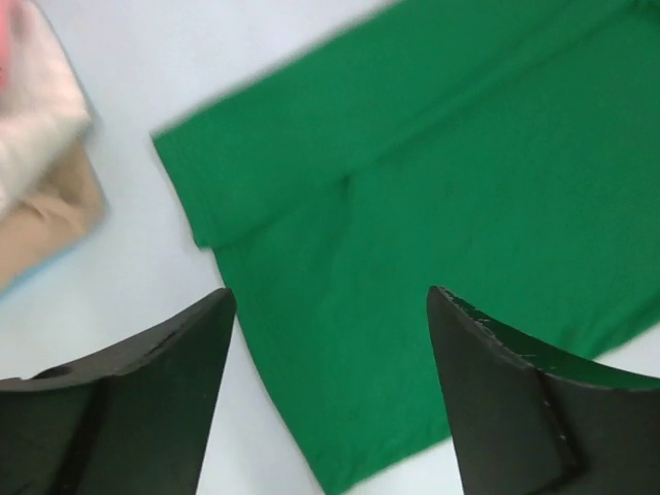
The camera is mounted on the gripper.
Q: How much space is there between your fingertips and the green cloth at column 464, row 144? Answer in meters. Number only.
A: 0.215
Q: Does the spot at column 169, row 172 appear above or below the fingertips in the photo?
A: above
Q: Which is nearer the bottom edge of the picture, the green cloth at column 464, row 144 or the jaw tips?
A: the jaw tips
